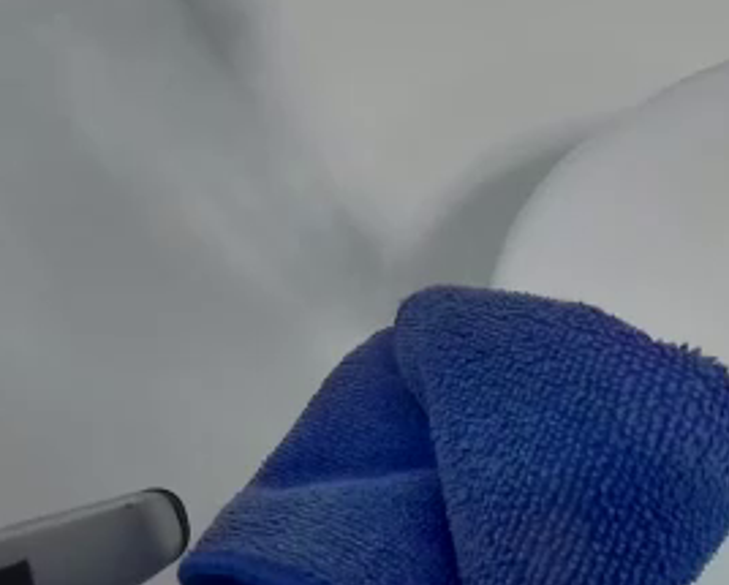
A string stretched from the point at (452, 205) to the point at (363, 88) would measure 8.0 inches.
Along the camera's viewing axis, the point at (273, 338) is 24.6 inches out.
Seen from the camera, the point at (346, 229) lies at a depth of 28.2 inches.
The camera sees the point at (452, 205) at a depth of 23.1 inches.
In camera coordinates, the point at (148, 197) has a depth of 23.0 inches.
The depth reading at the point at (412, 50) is 19.7 inches.
